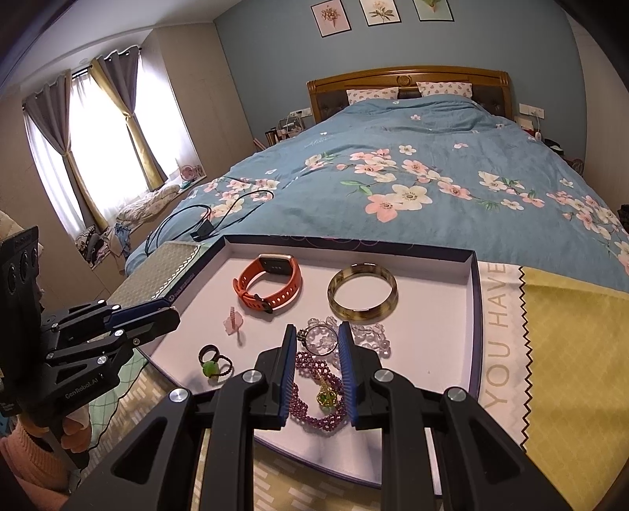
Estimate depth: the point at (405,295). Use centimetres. 19.9 centimetres
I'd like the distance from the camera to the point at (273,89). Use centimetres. 200.7 centimetres
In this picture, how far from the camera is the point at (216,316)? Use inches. 9.4 inches
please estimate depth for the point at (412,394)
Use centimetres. 6.8 centimetres
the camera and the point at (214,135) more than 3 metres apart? no
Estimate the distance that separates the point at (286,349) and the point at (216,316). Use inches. 6.7 inches
